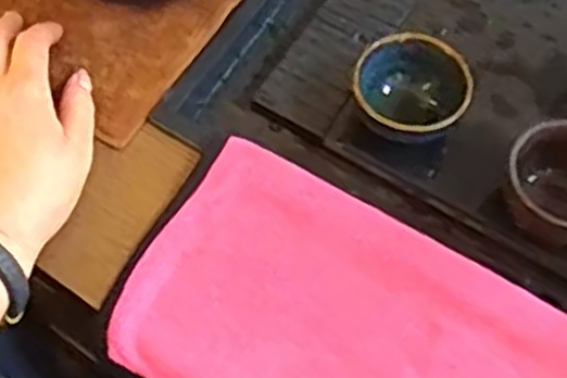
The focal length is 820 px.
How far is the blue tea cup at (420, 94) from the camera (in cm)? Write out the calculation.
Endpoints: (351, 87), (474, 87)
Actual size ~ 6.9 cm
Size in the image = 474 - 351 = 123 px
Depth = focal length * actual size / size in the image = 820 * 6.9 / 123 = 46.0 cm
